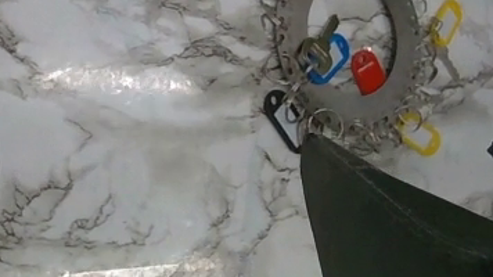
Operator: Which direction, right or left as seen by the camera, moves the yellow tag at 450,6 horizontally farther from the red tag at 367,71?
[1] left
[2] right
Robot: 2
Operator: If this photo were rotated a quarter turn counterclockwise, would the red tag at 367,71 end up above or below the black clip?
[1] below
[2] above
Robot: 2
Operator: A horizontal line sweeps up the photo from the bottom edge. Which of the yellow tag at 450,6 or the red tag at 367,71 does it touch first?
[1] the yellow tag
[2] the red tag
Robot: 2
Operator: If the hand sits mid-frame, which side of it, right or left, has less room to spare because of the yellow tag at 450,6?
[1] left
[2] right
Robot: 2
